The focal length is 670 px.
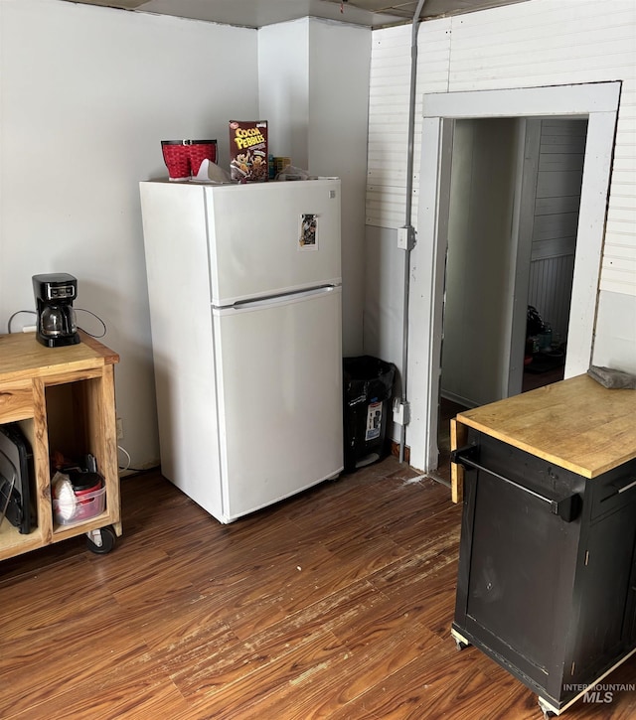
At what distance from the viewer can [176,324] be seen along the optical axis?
3027 mm

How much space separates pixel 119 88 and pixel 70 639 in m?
2.27

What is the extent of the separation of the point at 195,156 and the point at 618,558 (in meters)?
2.27

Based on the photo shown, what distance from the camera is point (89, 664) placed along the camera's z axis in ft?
7.43

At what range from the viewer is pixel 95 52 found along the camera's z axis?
2.87 meters

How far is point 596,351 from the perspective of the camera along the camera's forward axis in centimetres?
264

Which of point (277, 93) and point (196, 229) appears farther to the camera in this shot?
point (277, 93)

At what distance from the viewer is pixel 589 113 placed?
2504mm

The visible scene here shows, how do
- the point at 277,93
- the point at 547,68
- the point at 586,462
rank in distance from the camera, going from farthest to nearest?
the point at 277,93 → the point at 547,68 → the point at 586,462

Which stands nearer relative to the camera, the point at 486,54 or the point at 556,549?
the point at 556,549

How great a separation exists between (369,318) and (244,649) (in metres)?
1.97

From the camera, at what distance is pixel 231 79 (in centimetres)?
332

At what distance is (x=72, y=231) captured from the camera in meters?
3.01

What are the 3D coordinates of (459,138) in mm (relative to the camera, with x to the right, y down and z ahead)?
(870, -1361, 4129)

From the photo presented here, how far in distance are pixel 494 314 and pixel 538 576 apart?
243cm

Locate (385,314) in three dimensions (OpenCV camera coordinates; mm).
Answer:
(365, -249, 3656)

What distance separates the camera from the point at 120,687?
2172 mm

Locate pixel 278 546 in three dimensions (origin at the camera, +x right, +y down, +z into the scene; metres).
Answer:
(-0.17, 0.81, 2.93)

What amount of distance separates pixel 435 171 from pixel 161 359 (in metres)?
1.58

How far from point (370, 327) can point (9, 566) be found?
2126 millimetres

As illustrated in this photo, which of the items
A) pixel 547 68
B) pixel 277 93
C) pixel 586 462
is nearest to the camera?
pixel 586 462

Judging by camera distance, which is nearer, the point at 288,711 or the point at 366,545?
the point at 288,711

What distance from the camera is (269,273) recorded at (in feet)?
9.42
